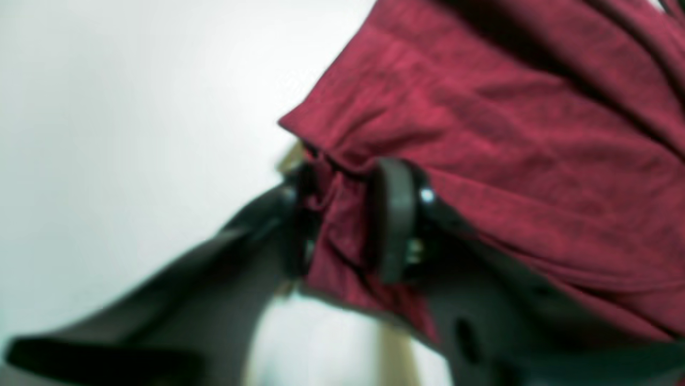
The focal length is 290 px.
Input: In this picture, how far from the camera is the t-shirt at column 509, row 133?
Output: 12.8 centimetres from the camera.
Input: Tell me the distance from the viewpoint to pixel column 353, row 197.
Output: Close to 11.6 centimetres.
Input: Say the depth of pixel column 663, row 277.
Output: Estimated at 12.5 centimetres.
